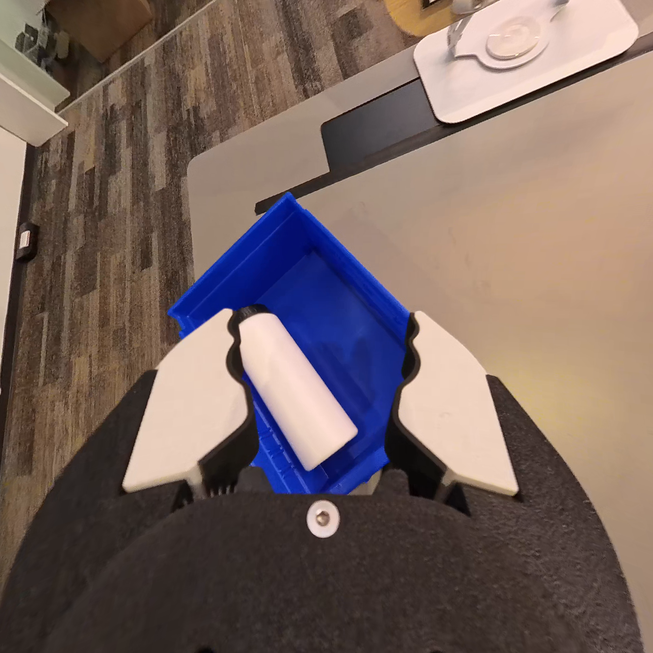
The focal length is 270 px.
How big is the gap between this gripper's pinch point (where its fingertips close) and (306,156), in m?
0.407

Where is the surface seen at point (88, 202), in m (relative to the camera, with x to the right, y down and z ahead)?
(-1.679, -0.874, 1.931)

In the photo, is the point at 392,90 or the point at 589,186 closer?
the point at 589,186

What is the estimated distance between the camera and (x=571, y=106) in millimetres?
333

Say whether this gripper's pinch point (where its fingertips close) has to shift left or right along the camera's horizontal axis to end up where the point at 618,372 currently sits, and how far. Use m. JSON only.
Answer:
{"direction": "right", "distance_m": 0.292}

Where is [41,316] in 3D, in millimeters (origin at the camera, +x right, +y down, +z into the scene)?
(-1927, -70, 1851)

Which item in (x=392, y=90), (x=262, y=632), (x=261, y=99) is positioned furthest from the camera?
(x=261, y=99)

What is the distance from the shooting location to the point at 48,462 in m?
1.559

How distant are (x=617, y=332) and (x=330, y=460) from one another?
34.1 centimetres

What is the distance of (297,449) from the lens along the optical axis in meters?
0.303

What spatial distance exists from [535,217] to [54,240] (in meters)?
2.794

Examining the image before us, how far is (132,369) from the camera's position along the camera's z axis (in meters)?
1.482

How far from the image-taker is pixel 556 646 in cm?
3.7

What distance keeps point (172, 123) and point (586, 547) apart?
2.440 meters

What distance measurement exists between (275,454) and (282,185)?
40.4cm

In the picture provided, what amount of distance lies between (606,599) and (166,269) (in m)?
1.810

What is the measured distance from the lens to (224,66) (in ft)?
5.628

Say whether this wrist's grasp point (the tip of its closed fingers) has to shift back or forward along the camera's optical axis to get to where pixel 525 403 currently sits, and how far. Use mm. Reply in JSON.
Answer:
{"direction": "forward", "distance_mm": 149}

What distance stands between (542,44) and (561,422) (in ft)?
1.526

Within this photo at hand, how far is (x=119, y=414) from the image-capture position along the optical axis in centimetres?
7.2

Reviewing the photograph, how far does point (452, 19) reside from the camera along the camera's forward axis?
264 mm

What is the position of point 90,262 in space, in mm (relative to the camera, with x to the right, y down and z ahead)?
(-1541, -418, 1787)

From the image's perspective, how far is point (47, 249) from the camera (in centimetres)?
198.6

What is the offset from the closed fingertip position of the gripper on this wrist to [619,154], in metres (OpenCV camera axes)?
(0.330, -0.186, 0.164)

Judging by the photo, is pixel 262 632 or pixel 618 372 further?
pixel 618 372

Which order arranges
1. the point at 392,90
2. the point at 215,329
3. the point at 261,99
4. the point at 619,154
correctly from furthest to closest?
the point at 261,99
the point at 392,90
the point at 619,154
the point at 215,329

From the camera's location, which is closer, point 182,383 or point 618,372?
point 182,383
